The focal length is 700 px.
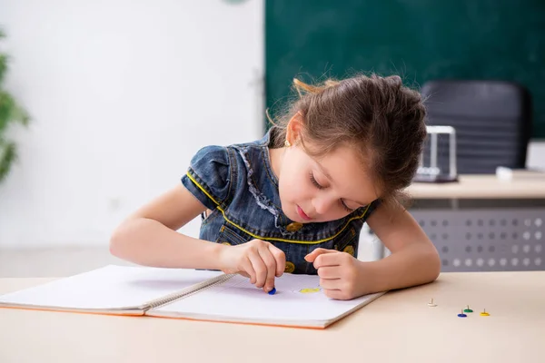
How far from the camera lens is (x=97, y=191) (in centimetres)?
488

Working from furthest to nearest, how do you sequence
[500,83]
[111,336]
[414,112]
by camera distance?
[500,83], [414,112], [111,336]

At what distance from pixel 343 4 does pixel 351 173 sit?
11.2ft

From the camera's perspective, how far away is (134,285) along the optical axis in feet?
3.59

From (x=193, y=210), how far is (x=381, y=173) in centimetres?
38

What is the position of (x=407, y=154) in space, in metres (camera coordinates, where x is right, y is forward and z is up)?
(0.23, 1.18, 0.05)

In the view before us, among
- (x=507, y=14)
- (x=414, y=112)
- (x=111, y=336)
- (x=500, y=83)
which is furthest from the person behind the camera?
(x=507, y=14)

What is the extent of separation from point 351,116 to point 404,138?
3.8 inches

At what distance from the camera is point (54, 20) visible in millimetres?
4695

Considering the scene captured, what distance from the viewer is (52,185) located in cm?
485

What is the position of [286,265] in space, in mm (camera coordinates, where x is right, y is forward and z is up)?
(28, 1364, -164)

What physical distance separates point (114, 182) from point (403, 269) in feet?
12.8

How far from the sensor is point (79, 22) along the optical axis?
15.4 ft

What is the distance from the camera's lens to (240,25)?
4695 millimetres

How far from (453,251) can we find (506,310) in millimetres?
1660

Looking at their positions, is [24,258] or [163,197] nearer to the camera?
[163,197]

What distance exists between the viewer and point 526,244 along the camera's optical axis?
8.73 feet

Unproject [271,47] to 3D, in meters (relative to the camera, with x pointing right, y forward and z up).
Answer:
(-0.01, 4.41, 0.85)

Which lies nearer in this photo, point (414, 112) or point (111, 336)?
point (111, 336)

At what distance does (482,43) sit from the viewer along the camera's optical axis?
436 centimetres

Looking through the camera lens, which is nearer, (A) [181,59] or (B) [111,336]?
(B) [111,336]

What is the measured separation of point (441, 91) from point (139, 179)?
2234 mm

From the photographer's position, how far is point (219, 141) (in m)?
4.82
